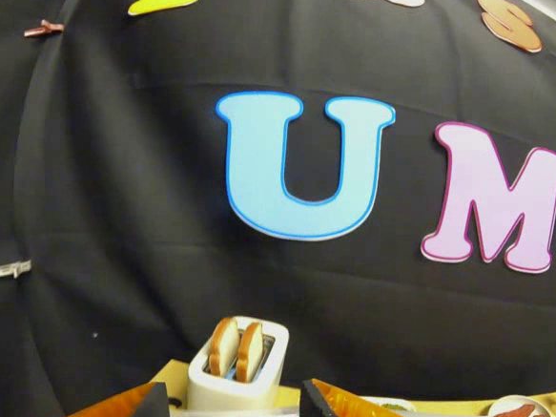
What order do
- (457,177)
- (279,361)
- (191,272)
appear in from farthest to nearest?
(191,272) > (457,177) > (279,361)

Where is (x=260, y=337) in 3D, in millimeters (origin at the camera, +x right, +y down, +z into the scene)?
(-22, 221, 425)

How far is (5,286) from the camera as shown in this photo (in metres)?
0.48

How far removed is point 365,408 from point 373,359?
54.1 centimetres

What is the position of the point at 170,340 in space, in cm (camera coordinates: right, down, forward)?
(-24.9, 35.0, 62.2)

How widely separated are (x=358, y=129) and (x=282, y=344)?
0.45 metres

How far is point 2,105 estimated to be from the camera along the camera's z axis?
46.3 centimetres

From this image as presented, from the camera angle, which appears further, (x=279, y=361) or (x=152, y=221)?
(x=152, y=221)

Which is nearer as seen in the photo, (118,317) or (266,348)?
(266,348)

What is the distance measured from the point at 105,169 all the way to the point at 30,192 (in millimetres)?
218

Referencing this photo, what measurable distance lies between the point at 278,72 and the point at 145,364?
2.716ft

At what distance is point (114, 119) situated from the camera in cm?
56.8

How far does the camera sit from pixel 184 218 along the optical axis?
0.58m

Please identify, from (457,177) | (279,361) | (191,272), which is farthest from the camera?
(191,272)

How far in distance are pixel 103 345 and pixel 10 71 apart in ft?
2.85

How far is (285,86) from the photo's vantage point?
0.55 meters

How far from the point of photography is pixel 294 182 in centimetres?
56.0

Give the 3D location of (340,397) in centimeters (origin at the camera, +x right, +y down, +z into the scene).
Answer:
(3.5, 10.0, 11.8)

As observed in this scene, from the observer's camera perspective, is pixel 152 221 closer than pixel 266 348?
No

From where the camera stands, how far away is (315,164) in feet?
1.82

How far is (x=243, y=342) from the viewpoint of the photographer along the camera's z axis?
1.274 ft

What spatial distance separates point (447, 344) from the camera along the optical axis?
1.714ft

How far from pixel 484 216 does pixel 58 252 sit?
3.086 feet
